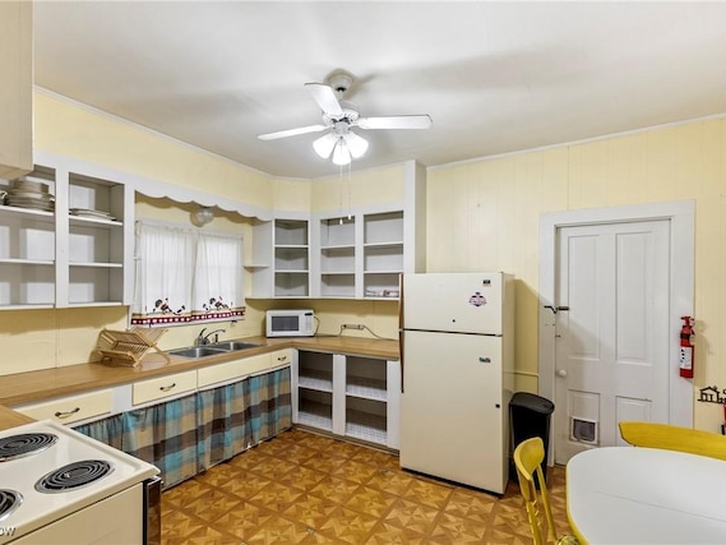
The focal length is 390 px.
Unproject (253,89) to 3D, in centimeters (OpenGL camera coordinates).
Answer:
(-64, 106, -222)

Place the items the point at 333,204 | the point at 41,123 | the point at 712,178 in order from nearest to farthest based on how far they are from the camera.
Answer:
the point at 41,123, the point at 712,178, the point at 333,204

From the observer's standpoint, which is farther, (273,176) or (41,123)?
(273,176)

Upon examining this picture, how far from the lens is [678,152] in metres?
2.72

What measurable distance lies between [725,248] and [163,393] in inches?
149

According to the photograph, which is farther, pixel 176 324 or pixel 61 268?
pixel 176 324

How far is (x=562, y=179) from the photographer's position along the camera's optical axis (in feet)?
10.1

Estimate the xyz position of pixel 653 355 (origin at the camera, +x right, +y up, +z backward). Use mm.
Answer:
(2074, -592, -2814)

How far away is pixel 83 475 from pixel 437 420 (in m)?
2.24

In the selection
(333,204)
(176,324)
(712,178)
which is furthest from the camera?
(333,204)

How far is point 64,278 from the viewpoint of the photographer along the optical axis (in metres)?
2.27

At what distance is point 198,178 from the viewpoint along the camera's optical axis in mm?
3193

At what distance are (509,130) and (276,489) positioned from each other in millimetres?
3008

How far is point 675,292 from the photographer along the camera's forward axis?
2.71 meters

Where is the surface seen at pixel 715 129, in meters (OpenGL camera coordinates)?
(2.32, 0.94, -2.61)

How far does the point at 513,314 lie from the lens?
10.2 feet

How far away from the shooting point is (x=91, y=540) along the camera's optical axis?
1.03 metres

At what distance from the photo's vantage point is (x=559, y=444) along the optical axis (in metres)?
3.10

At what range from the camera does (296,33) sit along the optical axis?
1725 mm

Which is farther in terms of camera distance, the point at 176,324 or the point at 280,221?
the point at 280,221

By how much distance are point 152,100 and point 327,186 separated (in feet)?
6.21

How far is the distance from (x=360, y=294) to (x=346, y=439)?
1.31m

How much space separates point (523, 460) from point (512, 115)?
211cm
